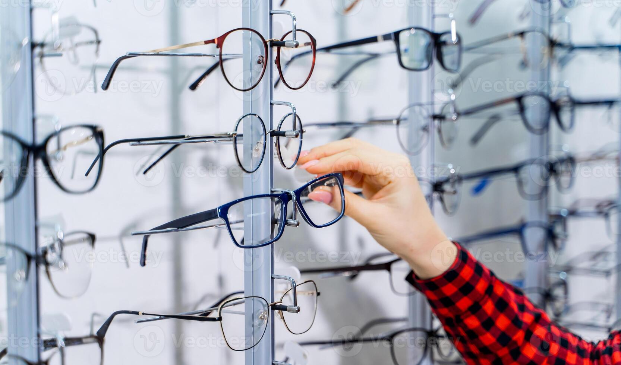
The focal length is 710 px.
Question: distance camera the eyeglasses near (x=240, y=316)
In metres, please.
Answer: Approximately 0.548 metres.

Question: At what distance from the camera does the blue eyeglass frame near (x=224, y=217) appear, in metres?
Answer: Approximately 0.509 metres.

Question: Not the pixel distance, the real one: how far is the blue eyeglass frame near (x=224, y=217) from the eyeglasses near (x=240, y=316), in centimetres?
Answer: Approximately 8.8 centimetres.

